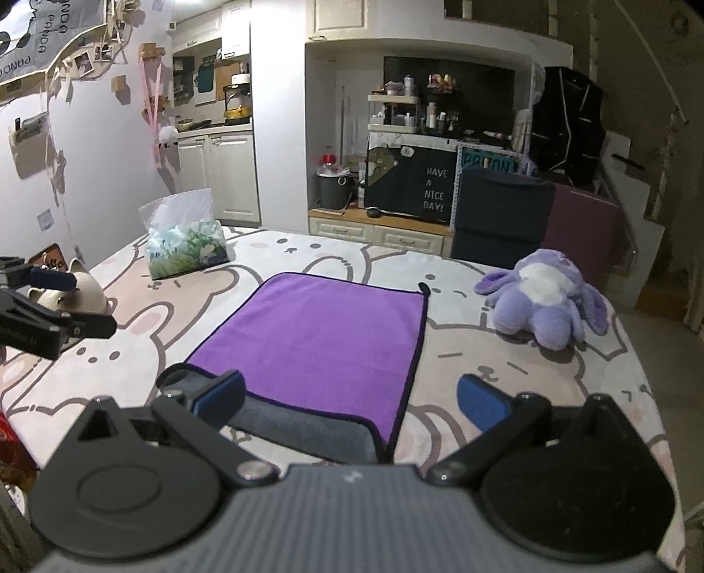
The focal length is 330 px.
Question: What's the range from the camera to the spot at (298, 248), in centimeters? Use a full sentence.
Answer: Measured from the camera, the spot at (298, 248) is 70 centimeters away.

Question: How far away does the spot at (292, 432) sit from the point where this was shot, in centimeters? Use a full sentence.
Answer: The distance from the camera to the spot at (292, 432) comes out to 31 centimeters.

Question: distance the spot at (378, 75) and the spot at (600, 411)
[centimeters] Use a full sentence.
Answer: The estimated distance from the spot at (600, 411) to the spot at (378, 75) is 258 centimeters.

Question: Between the spot at (600, 411) and the spot at (453, 135), which is nearer the lens? Use a full sentence.
Answer: Out of the spot at (453, 135) and the spot at (600, 411), closest to the camera is the spot at (600, 411).

Question: is the spot at (605, 178) further away than 100 centimeters from cam
Answer: Yes.

Question: If I'm looking through this camera, how far away is the spot at (378, 75), in centimeters? Use a full sentence.
Answer: Seen from the camera, the spot at (378, 75) lies at a depth of 208 centimeters.

Question: Give me the depth of the spot at (373, 209). [centimeters] Use a full sentence.
Answer: Measured from the camera, the spot at (373, 209) is 227 centimeters away.

